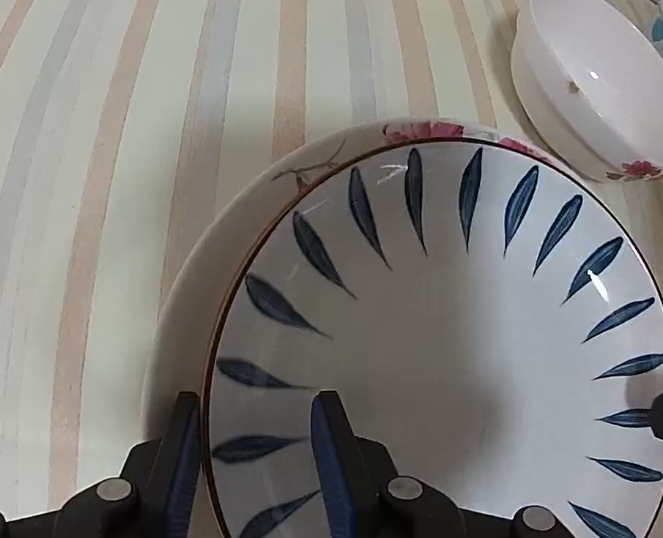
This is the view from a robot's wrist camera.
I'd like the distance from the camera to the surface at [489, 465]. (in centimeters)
About 14.9cm from the camera.

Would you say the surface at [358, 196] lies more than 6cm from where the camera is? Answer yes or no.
Yes.

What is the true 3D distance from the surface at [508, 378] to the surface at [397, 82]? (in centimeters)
About 14.5cm apart.

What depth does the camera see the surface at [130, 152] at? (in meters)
Approximately 0.170m.

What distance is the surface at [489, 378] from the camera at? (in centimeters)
Depth: 15.9cm.

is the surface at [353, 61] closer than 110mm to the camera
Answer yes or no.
No.

